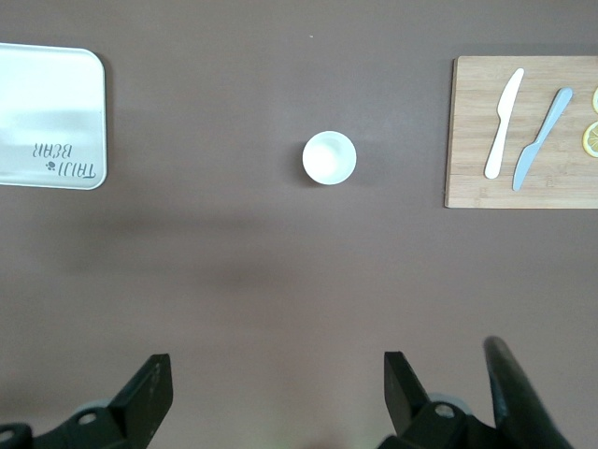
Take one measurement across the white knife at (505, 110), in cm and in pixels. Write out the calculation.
Real size ≈ 16.9 cm
Endpoints: (488, 178), (515, 71)
Size in pixels = sqrt((515 - 488)^2 + (178 - 71)^2) = 110 px
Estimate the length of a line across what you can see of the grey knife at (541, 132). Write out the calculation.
Real size ≈ 16.6 cm
Endpoints: (513, 183), (568, 87)
Size in pixels = sqrt((568 - 513)^2 + (183 - 87)^2) = 111 px
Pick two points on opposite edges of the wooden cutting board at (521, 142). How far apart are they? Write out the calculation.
Real size ≈ 23.9 cm
Endpoints: (521, 56), (521, 208)
Size in pixels = 208 - 56 = 152 px
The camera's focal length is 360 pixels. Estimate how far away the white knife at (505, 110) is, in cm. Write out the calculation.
Depth = focal length * real size / size in pixels = 360 * 16.9 / 110 = 55.3 cm
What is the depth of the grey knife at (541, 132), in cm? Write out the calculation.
Depth = focal length * real size / size in pixels = 360 * 16.6 / 111 = 53.8 cm
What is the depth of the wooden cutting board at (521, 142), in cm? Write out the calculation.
Depth = focal length * real size / size in pixels = 360 * 23.9 / 152 = 56.6 cm
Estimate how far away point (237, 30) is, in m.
0.567
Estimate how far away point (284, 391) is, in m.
0.665
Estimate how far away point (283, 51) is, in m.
0.572
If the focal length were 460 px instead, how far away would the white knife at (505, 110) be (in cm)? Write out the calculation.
Depth = focal length * real size / size in pixels = 460 * 16.9 / 110 = 70.7 cm
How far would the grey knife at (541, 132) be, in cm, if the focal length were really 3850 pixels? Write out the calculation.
Depth = focal length * real size / size in pixels = 3850 * 16.6 / 111 = 575.8 cm
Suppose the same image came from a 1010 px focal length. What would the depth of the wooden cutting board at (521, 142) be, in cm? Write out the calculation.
Depth = focal length * real size / size in pixels = 1010 * 23.9 / 152 = 158.8 cm
